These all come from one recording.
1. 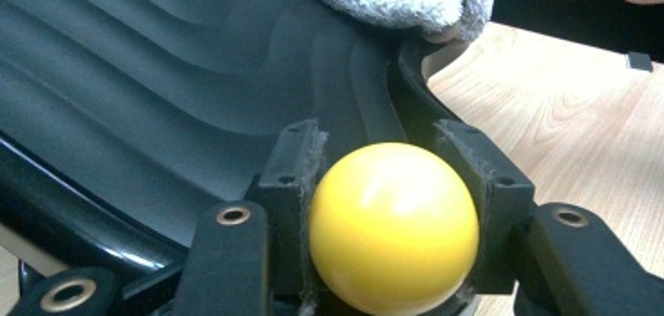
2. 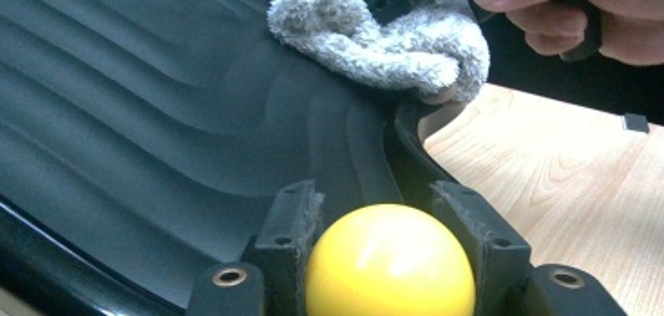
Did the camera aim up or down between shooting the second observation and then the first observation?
down
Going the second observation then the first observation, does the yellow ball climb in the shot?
yes
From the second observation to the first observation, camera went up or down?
down
